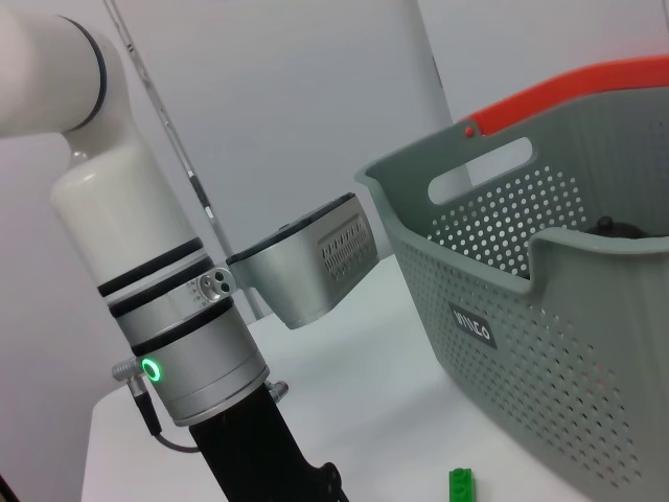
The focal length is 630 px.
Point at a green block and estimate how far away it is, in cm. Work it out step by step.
Pixel: (460, 486)
Endpoints: (450, 485), (476, 485)
Size in the image = 476 - 450 = 26 px
True size: about 1.7 cm
Depth = focal length * true size / size in the image = 630 * 1.7 / 26 = 41.2 cm
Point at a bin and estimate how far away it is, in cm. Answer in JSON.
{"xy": [544, 303], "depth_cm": 32.1}
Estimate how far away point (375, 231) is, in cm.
86.1
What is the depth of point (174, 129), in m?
0.756
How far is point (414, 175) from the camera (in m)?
0.560
